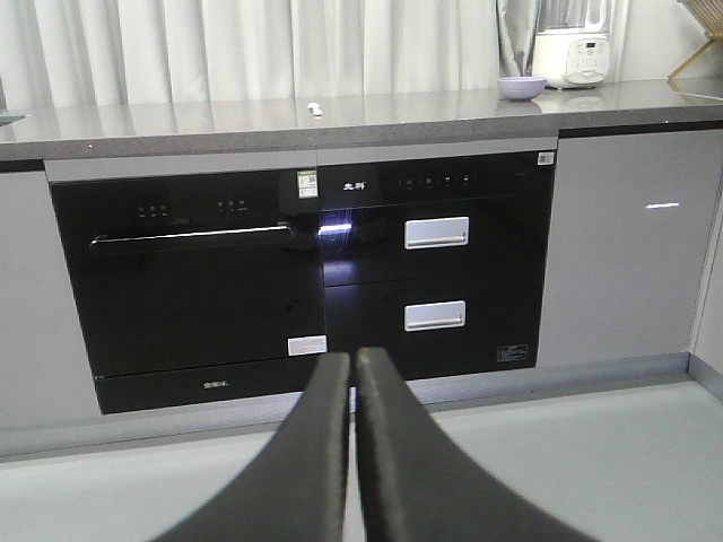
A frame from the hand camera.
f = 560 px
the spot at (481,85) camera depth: 1.84 m
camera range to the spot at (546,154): 1.35 m
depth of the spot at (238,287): 1.37 m
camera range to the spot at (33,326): 1.33 m
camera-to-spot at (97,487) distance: 1.36 m
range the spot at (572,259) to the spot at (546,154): 0.31 m
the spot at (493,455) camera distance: 1.47 m
